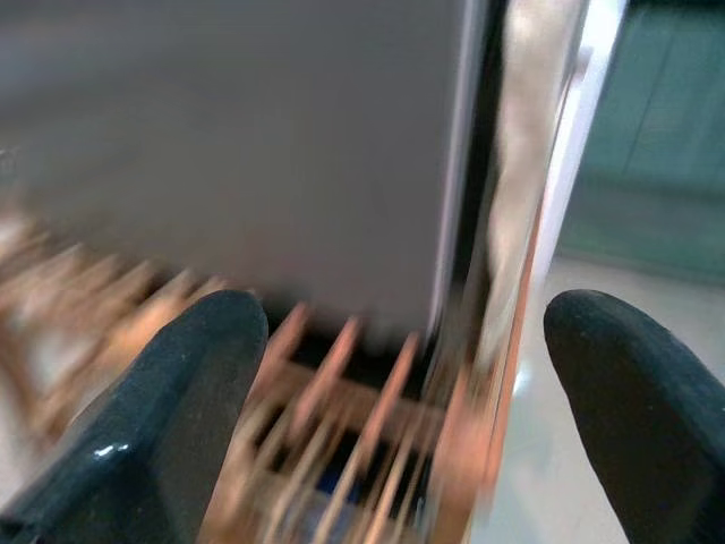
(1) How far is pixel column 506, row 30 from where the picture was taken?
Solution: About 20.2cm
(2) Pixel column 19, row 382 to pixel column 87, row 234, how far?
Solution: About 19.6cm
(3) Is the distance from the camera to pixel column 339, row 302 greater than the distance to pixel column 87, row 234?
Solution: Nope
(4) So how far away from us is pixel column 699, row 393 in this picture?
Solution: About 6.2cm
